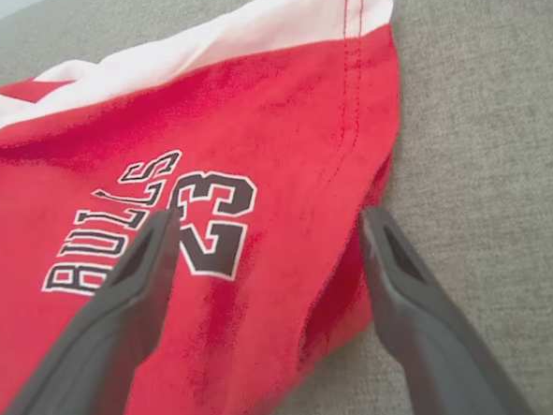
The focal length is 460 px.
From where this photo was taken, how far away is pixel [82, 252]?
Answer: 0.156 m
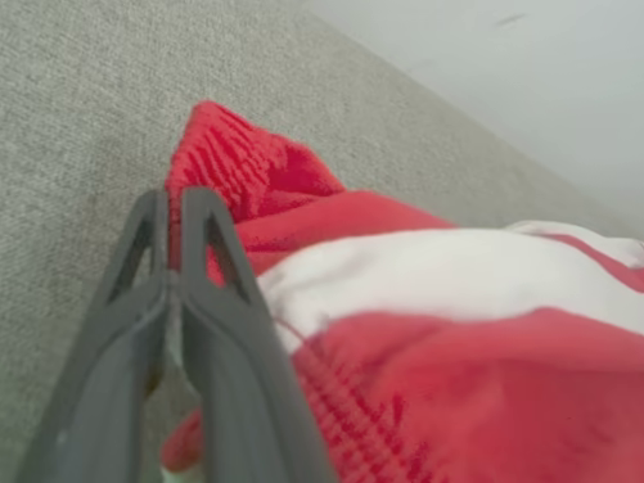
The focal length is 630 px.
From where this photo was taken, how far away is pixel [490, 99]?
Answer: 0.494 m
